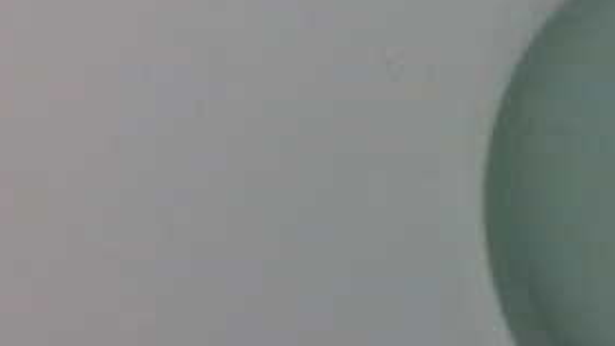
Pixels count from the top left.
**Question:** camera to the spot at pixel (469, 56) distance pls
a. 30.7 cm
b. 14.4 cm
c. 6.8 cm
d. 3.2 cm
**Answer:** a.

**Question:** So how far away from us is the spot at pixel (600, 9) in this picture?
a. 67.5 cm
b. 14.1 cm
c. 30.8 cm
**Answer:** c.

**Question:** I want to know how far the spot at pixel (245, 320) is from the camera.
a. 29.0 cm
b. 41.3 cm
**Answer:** a.

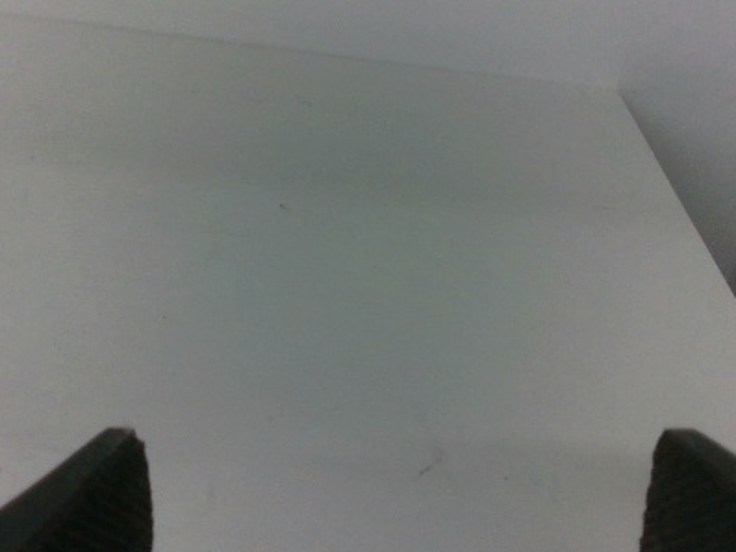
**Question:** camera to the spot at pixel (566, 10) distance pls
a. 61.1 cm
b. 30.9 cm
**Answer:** a.

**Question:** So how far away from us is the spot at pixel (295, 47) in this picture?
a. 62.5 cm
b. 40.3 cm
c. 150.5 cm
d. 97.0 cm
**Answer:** a.

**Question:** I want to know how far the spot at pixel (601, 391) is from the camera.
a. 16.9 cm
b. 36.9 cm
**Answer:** b.

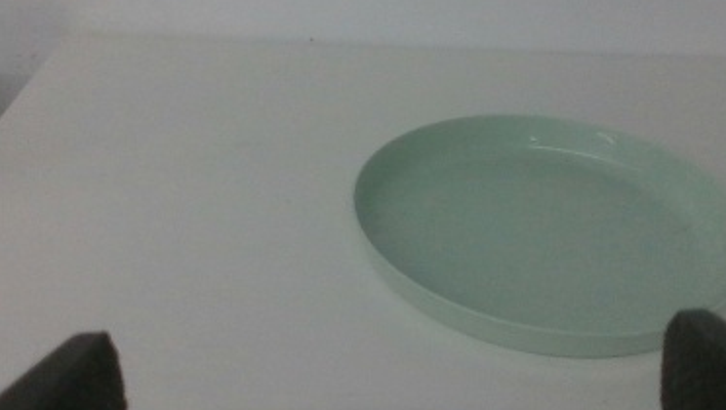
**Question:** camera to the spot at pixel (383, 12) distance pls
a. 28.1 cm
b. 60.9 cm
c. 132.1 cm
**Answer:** b.

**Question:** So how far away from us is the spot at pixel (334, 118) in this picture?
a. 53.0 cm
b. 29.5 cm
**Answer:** a.

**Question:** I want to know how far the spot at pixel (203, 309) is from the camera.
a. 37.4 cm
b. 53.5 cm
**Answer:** a.

